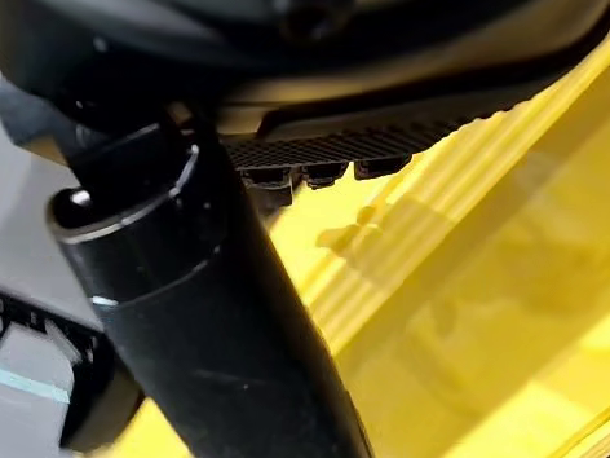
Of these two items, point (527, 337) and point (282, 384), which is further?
point (527, 337)

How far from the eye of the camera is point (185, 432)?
0.066m

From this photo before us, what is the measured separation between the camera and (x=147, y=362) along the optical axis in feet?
0.198

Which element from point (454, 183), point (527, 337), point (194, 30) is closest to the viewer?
point (194, 30)

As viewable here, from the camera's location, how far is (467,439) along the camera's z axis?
1.414 feet

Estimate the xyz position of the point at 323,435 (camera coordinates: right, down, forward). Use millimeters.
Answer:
(4, 39, 70)

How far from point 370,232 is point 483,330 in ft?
1.050

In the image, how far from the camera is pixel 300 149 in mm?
81

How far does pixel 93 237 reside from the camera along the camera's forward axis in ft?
0.170

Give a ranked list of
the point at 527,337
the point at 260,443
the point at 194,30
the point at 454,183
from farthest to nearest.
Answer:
1. the point at 527,337
2. the point at 454,183
3. the point at 260,443
4. the point at 194,30

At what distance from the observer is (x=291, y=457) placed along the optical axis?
0.070 meters

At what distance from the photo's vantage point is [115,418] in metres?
0.367

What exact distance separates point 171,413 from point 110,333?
0.059 ft

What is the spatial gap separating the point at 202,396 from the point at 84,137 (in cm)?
4.4

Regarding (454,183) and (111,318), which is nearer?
(111,318)

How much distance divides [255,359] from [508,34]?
0.057 metres

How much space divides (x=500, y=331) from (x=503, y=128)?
322 mm

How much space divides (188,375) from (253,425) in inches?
0.61

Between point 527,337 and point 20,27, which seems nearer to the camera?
point 20,27

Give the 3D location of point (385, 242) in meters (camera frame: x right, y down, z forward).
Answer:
(0.043, 0.007, 0.213)

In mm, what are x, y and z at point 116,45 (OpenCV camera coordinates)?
(-22, -21, 46)

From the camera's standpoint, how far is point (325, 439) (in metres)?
0.071

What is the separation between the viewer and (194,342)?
59 mm
